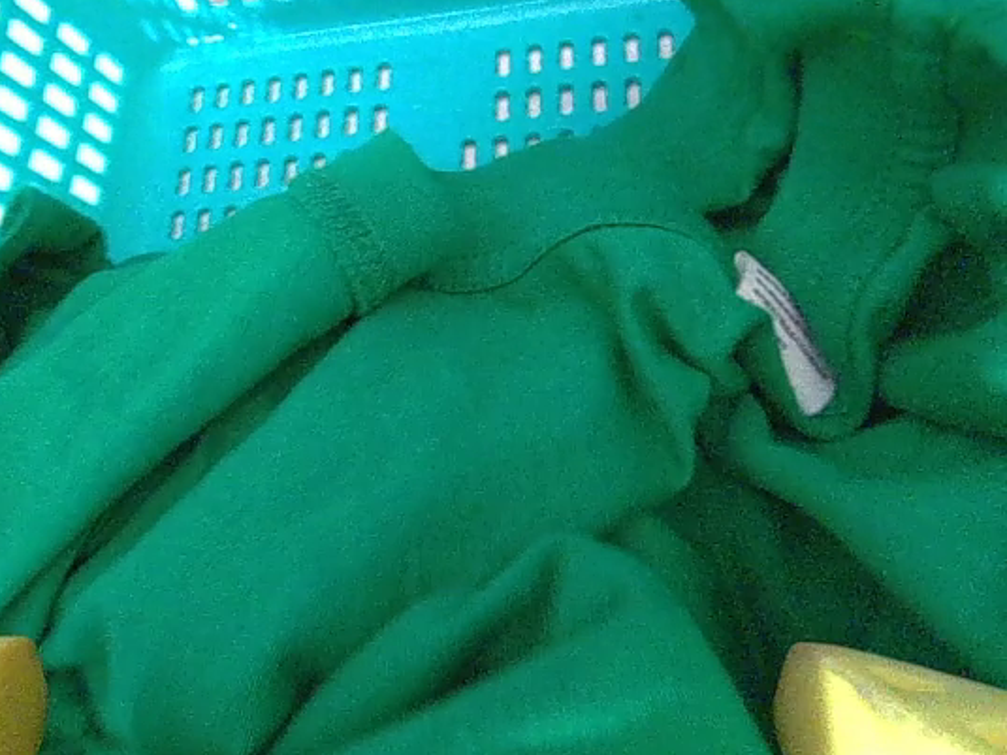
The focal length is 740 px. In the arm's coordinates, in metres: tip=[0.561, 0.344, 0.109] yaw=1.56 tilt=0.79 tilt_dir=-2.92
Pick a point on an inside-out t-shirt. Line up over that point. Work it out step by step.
Inside-out t-shirt: pixel (424, 507)
Where the gripper would land: (415, 676)
Gap right in the picture ≈ -0.002 m
Gap up in the picture ≈ 0.024 m
Picture right, in the arm's axes = (cos(yaw), sin(yaw)) = (cos(1.56), sin(1.56)) = (0.011, 1.000)
Picture up, in the arm's axes = (-sin(yaw), cos(yaw)) = (-1.000, 0.011)
Move = gap right * picture right + gap up * picture up = -0.002 * (0.011, 1.000) + 0.024 * (-1.000, 0.011) = (-0.024, -0.002) m
Goal = tip + move = (0.561, 0.344) + (-0.024, -0.002) = (0.537, 0.342) m
Distance to move = sqrt((-0.024)^2 + (-0.002)^2) = 0.024 m
Lined up to begin with (within 0.02 m)? 0.024 >= 0.02, so no
